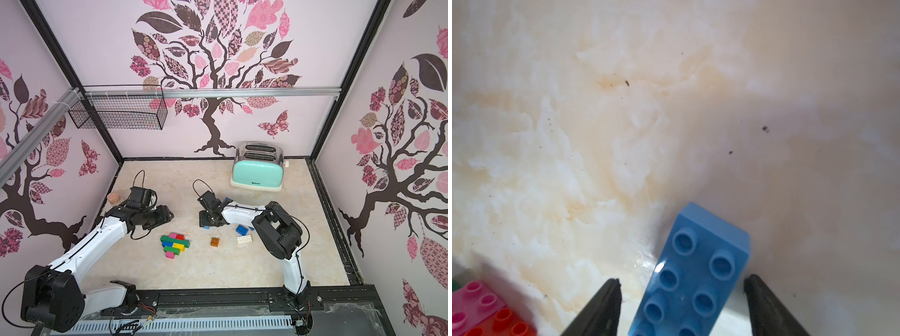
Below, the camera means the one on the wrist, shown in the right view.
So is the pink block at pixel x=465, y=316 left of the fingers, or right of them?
left
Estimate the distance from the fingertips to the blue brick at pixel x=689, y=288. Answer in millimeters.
approx. 12 mm
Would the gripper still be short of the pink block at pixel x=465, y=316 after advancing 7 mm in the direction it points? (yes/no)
yes
